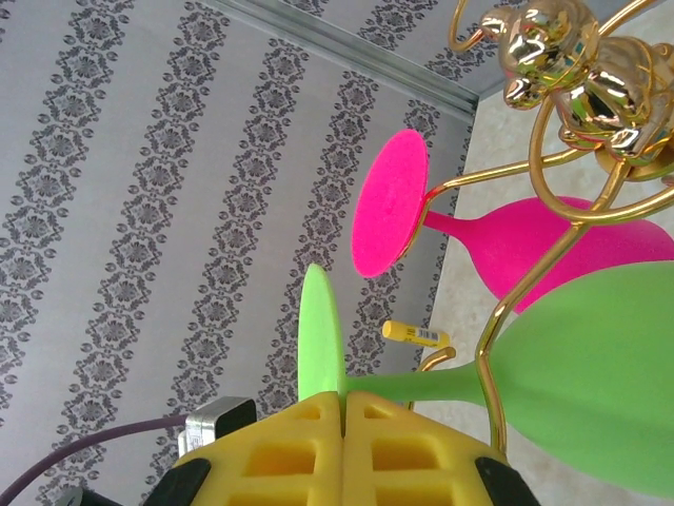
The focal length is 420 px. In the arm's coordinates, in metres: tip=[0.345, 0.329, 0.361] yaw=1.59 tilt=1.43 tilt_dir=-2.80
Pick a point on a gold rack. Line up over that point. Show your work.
Gold rack: pixel (570, 84)
Spot straight below the gripper: (608, 461)
Gap right in the image ≈ 0.067 m (as if seen from straight overhead; perspective puts the point's pixel left of the landing spot)
Gap up in the image ≈ 0.059 m
Image right, in the arm's axes = (cos(yaw), sin(yaw)) = (cos(1.59), sin(1.59)) = (-0.019, 1.000)
Image up, in the arm's axes = (-sin(yaw), cos(yaw)) = (-1.000, -0.019)
Move = gap right × image right + gap up × image up = 0.067 × (-0.019, 1.000) + 0.059 × (-1.000, -0.019) = (-0.060, 0.066) m
Target = tip + move = (0.345, 0.329) + (-0.060, 0.066) = (0.285, 0.395) m
Distance to move = √((-0.060)² + 0.066²) = 0.089 m
Already lined up (within 0.02 m)? 0.089 ≥ 0.02, so no
